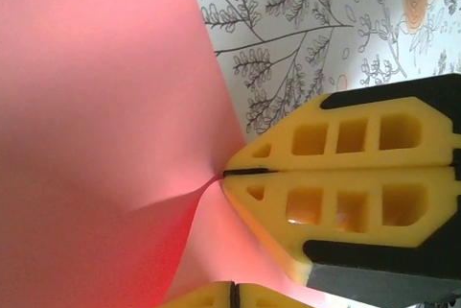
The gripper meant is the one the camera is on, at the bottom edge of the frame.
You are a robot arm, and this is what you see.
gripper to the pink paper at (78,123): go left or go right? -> Left.
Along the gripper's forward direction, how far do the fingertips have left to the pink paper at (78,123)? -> Approximately 1.1 centimeters.
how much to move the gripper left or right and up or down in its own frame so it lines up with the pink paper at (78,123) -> Left by 3.6 centimeters, then up by 4.3 centimeters.
